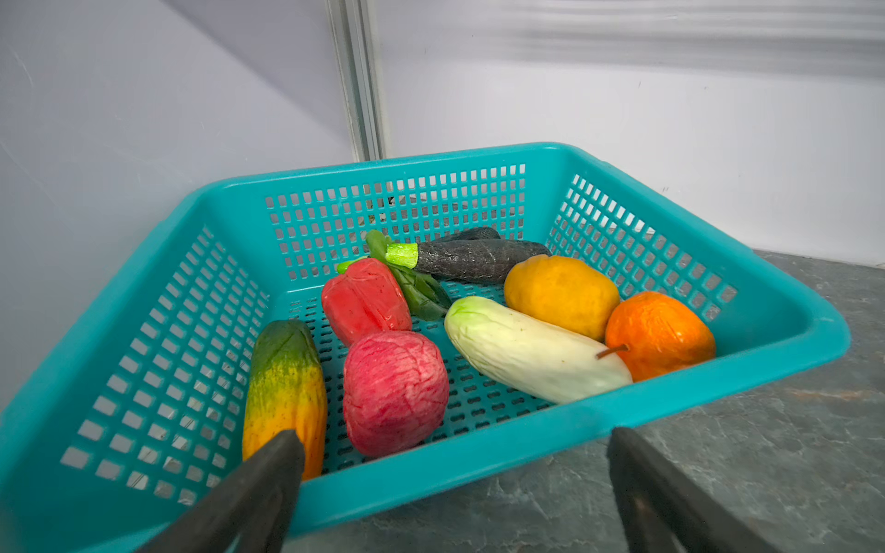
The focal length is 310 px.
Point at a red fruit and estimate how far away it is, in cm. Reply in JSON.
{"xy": [394, 369], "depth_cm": 17.4}
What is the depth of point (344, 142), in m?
0.42
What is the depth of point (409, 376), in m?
0.17
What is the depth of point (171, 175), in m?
0.23
